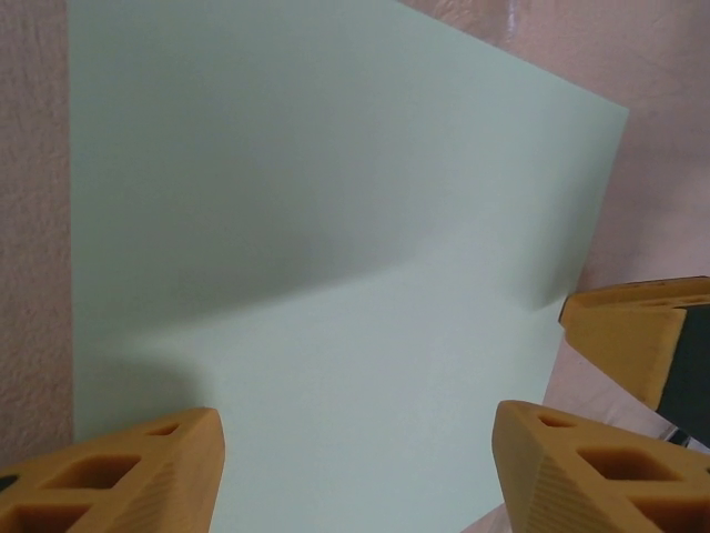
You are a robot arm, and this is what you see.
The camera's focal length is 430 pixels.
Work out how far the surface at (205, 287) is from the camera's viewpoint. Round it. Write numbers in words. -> four inches
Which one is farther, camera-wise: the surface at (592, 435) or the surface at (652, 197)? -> the surface at (652, 197)
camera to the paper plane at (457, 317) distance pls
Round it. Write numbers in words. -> not in the image
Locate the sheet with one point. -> (334, 222)
